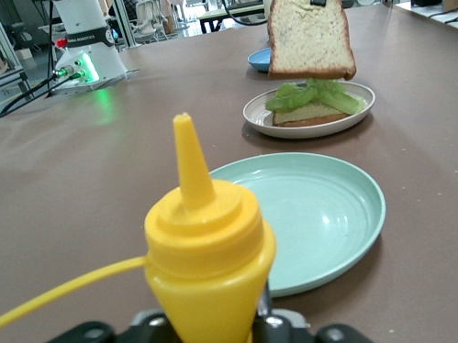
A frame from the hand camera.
* **Wrist camera up/down from the gripper axis toward the tan bread slice at x=309, y=36:** up
* **hand move to the mint green plate at x=324, y=206:** right: 8.3 centimeters; up: 0.1 centimeters; forward: 17.4 centimeters
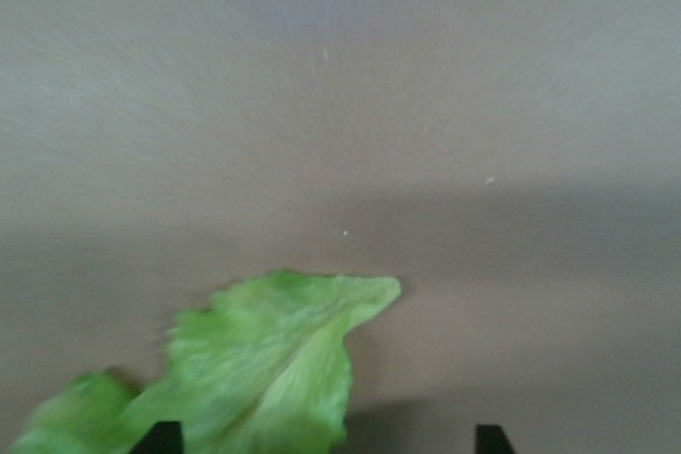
* **Wrist camera up/down from the gripper axis toward the lettuce leaf at x=255, y=381:** up
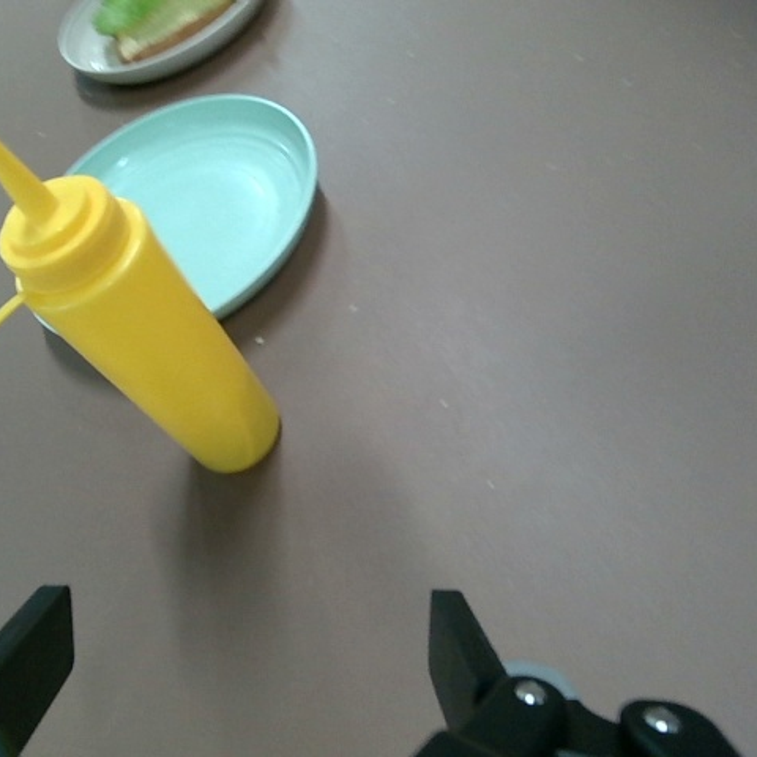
* **Wrist camera up/down from the gripper axis toward the bottle at x=84, y=256:** up
